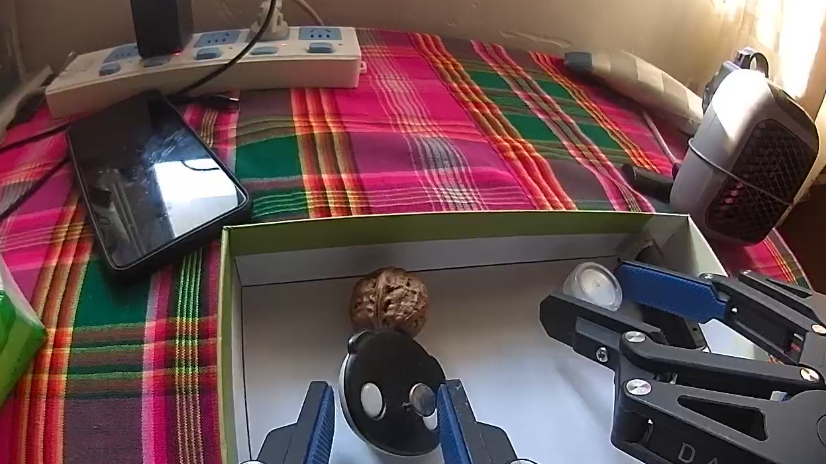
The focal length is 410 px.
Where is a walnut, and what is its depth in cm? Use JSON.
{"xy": [390, 297], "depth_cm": 13.8}
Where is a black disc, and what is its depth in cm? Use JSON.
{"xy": [386, 360], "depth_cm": 12.2}
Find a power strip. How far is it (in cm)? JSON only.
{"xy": [316, 55], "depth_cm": 24.9}
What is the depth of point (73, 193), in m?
0.180
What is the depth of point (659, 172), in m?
0.286
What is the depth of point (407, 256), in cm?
16.5
